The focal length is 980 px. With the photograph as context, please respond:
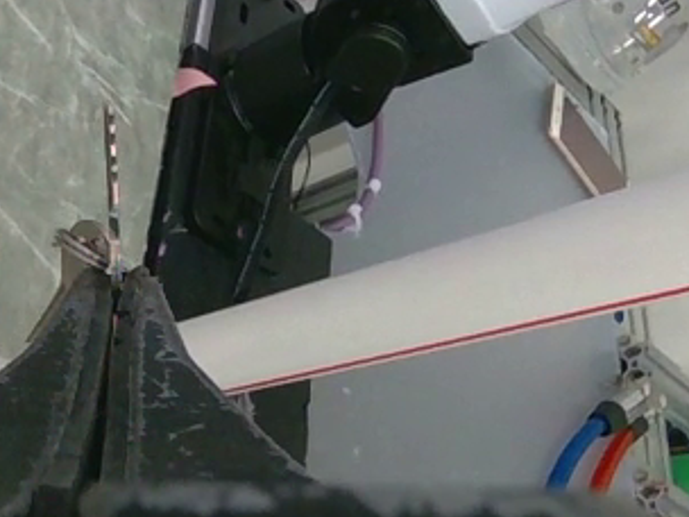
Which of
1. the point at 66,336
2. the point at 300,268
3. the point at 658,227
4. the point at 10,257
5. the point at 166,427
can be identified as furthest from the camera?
the point at 300,268

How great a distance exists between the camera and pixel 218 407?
0.305 ft

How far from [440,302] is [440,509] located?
209 millimetres

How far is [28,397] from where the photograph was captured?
0.091 metres

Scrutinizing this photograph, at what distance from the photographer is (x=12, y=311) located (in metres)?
0.399

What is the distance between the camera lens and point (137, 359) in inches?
4.09

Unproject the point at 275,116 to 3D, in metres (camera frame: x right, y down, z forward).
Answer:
(-0.039, -0.077, 0.532)

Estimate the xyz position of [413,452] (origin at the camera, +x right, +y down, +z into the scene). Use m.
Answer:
(0.037, 0.113, 0.603)

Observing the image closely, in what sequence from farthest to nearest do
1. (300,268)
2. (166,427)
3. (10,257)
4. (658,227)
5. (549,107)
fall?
(549,107) > (300,268) > (10,257) > (658,227) > (166,427)

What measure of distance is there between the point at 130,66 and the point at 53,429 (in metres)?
0.440

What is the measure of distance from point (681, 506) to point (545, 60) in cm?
41.3

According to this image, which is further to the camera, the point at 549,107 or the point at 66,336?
the point at 549,107

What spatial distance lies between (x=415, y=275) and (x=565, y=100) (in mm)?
765

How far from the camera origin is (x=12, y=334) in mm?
396

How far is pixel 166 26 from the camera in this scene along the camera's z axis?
0.535 m

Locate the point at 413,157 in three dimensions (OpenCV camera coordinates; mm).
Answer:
(46, -72, 713)

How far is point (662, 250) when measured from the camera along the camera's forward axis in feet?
0.703

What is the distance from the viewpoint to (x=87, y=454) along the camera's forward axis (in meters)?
0.081

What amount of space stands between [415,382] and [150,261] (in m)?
0.215

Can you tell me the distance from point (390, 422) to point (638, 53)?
0.581 m

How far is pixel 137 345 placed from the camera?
0.108 meters

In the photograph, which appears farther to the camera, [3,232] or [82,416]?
[3,232]

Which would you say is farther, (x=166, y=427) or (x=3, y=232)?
(x=3, y=232)
